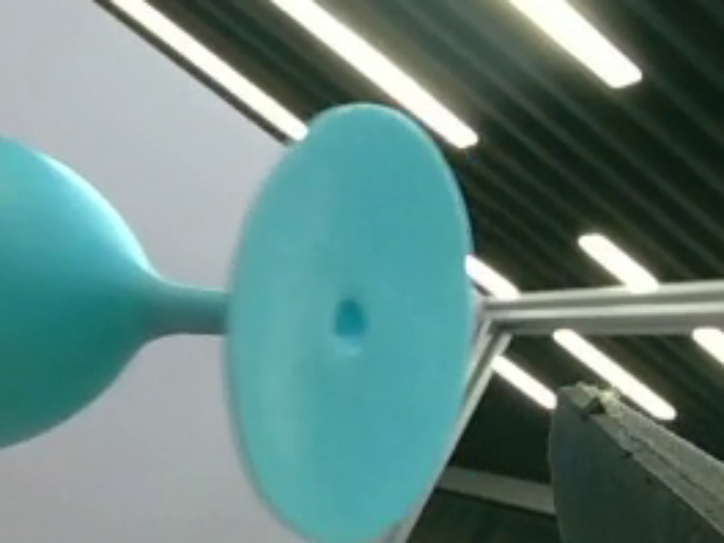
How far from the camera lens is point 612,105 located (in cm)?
266.9

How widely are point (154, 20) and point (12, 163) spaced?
3306mm

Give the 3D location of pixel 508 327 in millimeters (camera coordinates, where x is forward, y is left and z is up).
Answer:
(1051, -139, -54)

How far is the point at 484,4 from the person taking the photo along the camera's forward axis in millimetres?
2560

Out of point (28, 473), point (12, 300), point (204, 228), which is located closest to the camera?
point (12, 300)

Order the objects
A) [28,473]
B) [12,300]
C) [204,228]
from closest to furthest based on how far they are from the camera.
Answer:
1. [12,300]
2. [28,473]
3. [204,228]

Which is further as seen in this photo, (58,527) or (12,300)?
(58,527)

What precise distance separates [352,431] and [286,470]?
0.01m

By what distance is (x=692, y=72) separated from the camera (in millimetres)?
2434

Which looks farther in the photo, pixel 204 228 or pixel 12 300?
pixel 204 228

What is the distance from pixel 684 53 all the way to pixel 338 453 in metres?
2.34

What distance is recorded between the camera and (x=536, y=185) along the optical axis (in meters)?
3.18

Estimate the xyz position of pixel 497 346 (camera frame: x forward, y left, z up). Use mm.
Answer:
(1062, -130, -73)

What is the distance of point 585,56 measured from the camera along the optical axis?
8.083 ft

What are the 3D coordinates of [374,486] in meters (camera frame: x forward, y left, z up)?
(0.179, -0.002, -0.036)

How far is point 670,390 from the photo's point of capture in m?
3.92

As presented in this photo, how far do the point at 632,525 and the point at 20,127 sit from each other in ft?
2.81

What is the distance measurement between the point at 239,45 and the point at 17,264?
10.506 ft

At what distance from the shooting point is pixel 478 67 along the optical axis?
2788 mm

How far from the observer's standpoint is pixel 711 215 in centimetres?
283.4

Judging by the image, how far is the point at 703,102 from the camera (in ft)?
8.12

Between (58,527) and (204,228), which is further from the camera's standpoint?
(204,228)

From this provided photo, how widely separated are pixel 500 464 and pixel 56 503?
453.2cm
